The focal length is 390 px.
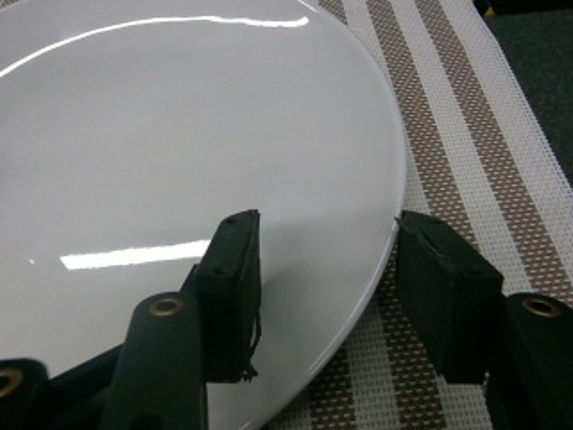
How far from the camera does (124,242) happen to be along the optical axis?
0.121 m

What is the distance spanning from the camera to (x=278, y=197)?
0.117m

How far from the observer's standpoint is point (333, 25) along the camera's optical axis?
0.150m

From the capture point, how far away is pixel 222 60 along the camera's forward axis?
6.63 inches

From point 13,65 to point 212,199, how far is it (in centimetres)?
13.0

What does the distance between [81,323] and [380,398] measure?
82mm

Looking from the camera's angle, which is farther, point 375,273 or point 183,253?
point 183,253

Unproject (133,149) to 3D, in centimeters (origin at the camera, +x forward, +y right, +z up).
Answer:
(14.9, -5.8, 2.5)

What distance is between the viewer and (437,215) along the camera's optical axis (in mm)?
128

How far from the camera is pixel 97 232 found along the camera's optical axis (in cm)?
12.5

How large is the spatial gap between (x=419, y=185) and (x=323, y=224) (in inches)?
1.98

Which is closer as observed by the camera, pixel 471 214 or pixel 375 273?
pixel 375 273

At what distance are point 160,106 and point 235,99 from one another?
3.3 centimetres

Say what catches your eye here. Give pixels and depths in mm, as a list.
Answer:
- plate (140,162): 144 mm
- placemat (471,135): 143 mm

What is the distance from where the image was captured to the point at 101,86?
17.2 centimetres

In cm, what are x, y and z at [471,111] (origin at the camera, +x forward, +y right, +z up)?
(14.8, 7.2, 4.0)

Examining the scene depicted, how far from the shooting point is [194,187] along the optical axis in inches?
5.18

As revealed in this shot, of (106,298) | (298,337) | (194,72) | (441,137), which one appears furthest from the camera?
(194,72)
